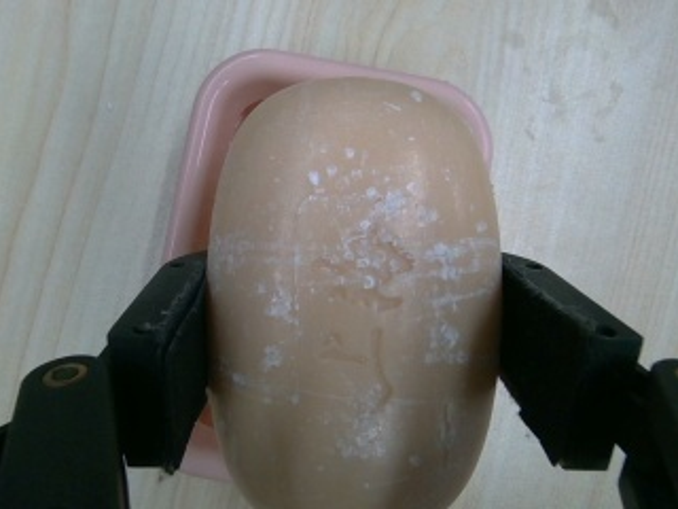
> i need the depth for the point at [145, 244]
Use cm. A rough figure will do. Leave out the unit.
16
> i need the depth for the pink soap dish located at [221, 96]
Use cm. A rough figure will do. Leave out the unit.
13
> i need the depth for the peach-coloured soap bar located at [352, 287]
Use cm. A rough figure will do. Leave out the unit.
7
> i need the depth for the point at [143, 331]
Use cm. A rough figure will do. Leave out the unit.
7
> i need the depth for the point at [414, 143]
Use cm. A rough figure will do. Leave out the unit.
8
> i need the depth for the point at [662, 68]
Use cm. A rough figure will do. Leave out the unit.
16
